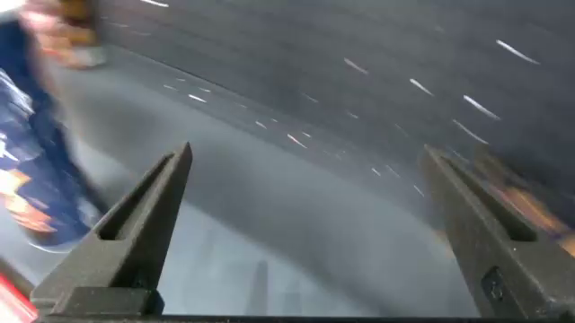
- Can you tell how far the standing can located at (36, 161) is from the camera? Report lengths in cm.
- 22.4 centimetres.
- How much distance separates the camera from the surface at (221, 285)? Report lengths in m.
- 0.276 metres from the camera.
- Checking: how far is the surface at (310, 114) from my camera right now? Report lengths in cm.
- Close to 41.6 centimetres.
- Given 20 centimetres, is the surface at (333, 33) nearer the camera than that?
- No.
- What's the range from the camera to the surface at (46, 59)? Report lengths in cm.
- 54.1 centimetres.
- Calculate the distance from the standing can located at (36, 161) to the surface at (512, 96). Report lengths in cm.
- About 43.1 centimetres.
